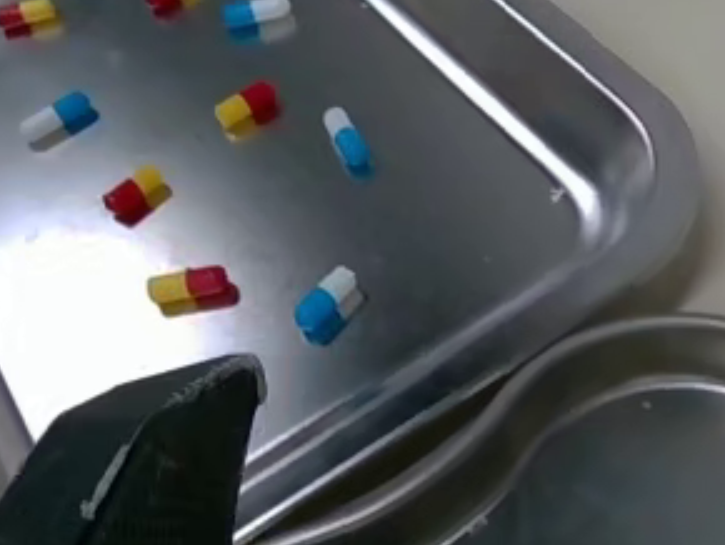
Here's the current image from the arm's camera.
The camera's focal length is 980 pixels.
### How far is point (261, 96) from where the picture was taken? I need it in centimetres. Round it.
about 31 cm

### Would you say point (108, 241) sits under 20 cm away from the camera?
no

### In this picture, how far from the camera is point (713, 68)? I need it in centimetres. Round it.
about 28 cm

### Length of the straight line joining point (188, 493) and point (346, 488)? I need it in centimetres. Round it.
about 13 cm

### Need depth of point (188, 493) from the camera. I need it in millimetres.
about 83 mm

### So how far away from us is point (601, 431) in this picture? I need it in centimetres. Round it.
about 22 cm

